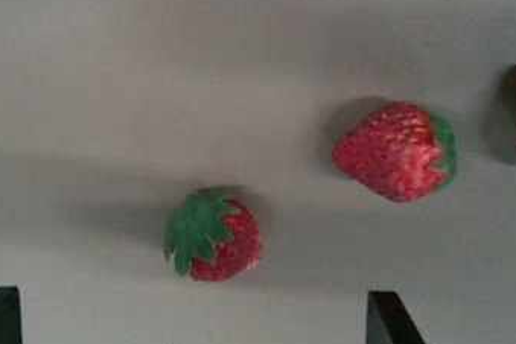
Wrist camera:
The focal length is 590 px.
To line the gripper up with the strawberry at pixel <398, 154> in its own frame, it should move 6 cm right and 4 cm up.
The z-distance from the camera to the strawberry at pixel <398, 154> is 18 cm.
